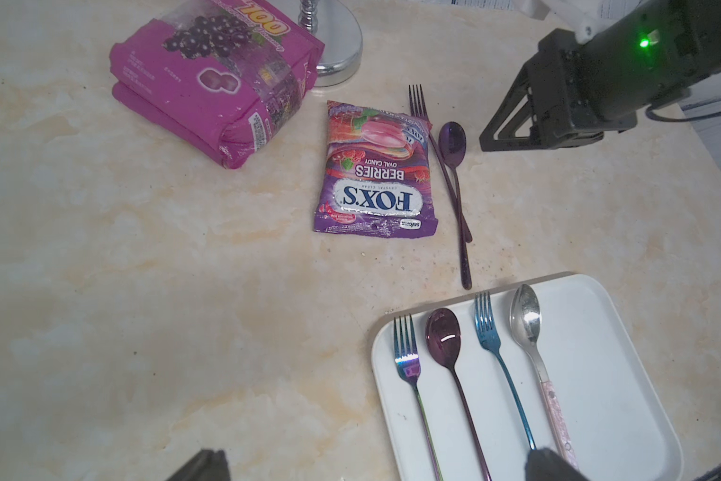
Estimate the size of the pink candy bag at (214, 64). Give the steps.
Physical size ~ 16.0 cm
Edge pixels: (167, 128), (263, 1)
Size in pixels = sqrt((263 - 167)**2 + (128 - 1)**2) = 159 px
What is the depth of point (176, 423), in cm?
24.5
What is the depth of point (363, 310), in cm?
30.9
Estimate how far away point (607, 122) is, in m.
0.231
